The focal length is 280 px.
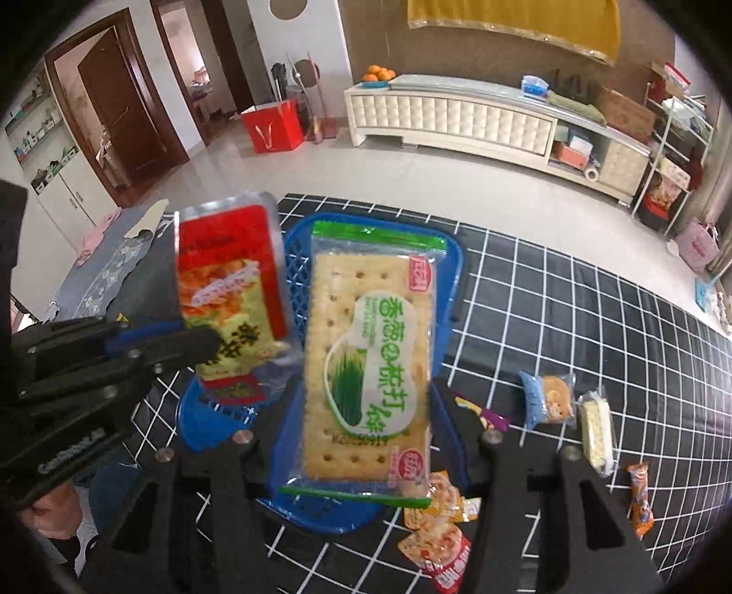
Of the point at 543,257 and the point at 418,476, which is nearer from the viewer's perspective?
the point at 418,476

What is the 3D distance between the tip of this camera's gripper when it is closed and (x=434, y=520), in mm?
197

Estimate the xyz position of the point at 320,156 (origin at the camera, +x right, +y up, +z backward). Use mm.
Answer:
(-284, 954, -1525)

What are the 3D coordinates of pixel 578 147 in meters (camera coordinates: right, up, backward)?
(1.090, 0.840, -0.940)

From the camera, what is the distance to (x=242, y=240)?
115 mm

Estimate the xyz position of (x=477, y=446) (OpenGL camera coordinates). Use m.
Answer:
(0.033, -0.040, -0.072)

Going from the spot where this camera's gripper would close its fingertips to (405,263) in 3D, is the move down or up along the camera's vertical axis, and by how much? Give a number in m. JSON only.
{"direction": "up", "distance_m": 0.058}

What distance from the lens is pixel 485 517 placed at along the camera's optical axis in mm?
45

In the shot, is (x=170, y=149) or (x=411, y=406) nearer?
(x=411, y=406)

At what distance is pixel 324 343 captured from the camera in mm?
117

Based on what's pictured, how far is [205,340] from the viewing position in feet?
0.380

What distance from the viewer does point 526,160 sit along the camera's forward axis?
3.794 ft

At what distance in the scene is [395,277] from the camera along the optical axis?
125 millimetres

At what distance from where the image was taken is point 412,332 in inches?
4.62

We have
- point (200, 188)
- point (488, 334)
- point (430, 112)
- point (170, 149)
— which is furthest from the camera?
point (170, 149)

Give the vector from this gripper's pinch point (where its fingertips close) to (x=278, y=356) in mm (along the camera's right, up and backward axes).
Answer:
(-46, 13, -7)

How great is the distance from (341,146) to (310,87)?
58.2 cm

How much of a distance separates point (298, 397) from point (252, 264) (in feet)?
0.208

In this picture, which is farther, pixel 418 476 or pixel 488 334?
pixel 488 334

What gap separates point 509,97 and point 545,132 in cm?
25.5

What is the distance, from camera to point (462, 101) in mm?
1046

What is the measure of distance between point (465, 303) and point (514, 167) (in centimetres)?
137.7

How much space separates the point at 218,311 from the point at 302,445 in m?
0.072

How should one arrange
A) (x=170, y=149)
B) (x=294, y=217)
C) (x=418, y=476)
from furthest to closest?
(x=170, y=149) → (x=294, y=217) → (x=418, y=476)

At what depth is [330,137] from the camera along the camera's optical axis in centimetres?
167.2

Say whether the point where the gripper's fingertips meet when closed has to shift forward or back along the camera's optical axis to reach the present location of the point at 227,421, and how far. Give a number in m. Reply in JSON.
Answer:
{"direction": "forward", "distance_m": 0.097}

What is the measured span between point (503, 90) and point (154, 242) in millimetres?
1661
